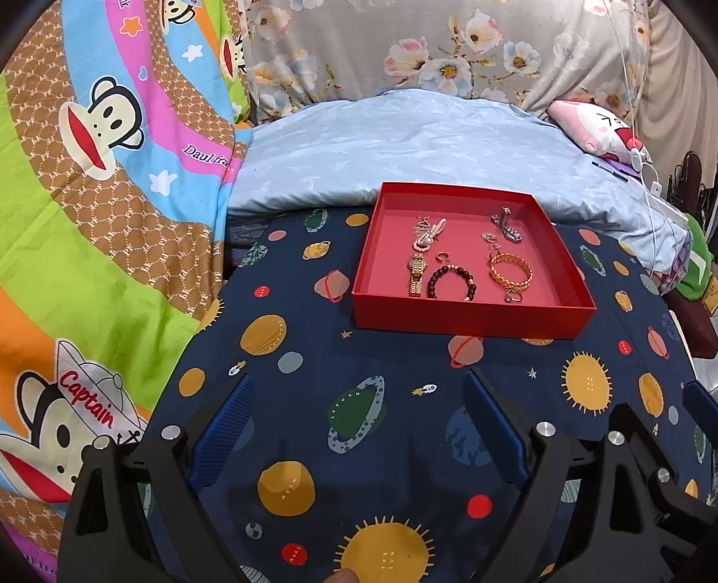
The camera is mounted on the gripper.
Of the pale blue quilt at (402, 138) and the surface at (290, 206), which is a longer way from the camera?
The pale blue quilt at (402, 138), I'd say.

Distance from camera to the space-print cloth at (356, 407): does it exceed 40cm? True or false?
False

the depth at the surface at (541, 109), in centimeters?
Roughly 80.4cm from the viewpoint.

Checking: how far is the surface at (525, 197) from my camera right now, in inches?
It's roughly 14.4in from the lens.

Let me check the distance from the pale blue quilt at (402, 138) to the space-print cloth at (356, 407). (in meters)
Estimated: 0.612m.

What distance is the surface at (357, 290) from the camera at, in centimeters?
Roughly 26.0cm.

